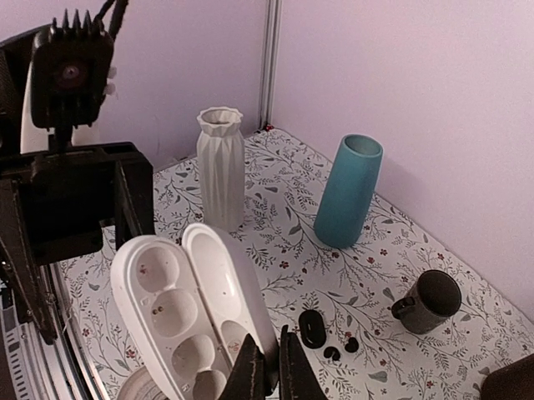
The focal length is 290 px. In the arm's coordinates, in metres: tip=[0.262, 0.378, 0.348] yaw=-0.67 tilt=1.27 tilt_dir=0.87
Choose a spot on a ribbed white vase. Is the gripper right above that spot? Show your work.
Ribbed white vase: pixel (219, 145)
Going straight down, the gripper lands at: (272, 343)
Gap right in the image ≈ -0.062 m
Gap up in the image ≈ 0.335 m
Image right, in the arm's axes = (cos(yaw), sin(yaw)) = (cos(-0.67), sin(-0.67)) = (0.784, -0.621)
Image up, in the arm's axes = (-sin(yaw), cos(yaw)) = (0.621, 0.784)
Move = gap right × image right + gap up × image up = -0.062 × (0.784, -0.621) + 0.335 × (0.621, 0.784) = (0.159, 0.301) m
Goal = tip + move = (0.262, 0.378) + (0.159, 0.301) = (0.421, 0.679) m
Length of the move = √(0.159² + 0.301²) = 0.340 m
Lined up (within 0.02 m)? 0.340 ≥ 0.02, so no
